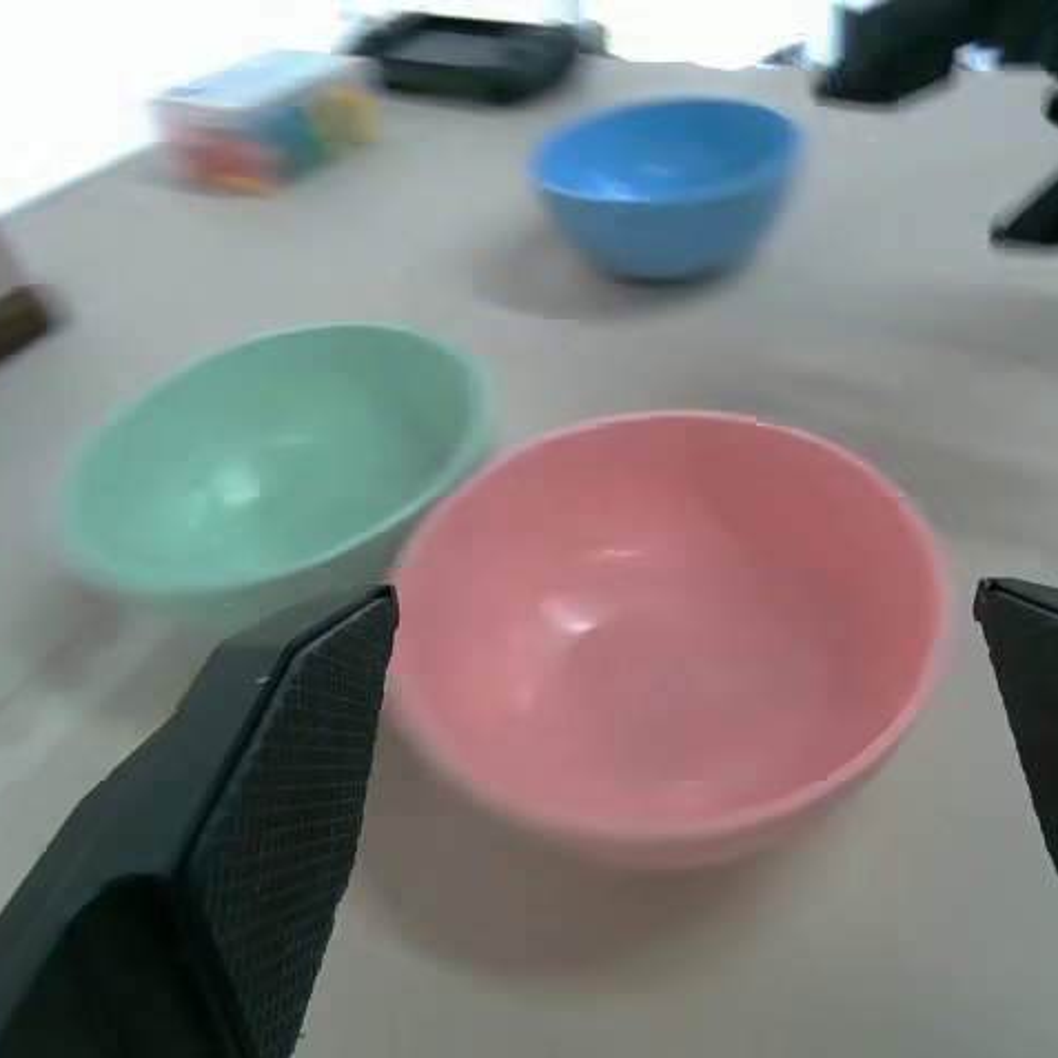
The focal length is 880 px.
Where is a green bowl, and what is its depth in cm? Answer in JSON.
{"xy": [267, 477], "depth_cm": 34.4}
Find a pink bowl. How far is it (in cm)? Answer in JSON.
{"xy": [670, 633], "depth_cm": 26.1}
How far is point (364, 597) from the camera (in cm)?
9.5
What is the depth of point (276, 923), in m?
0.07
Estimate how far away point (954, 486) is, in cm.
30.8
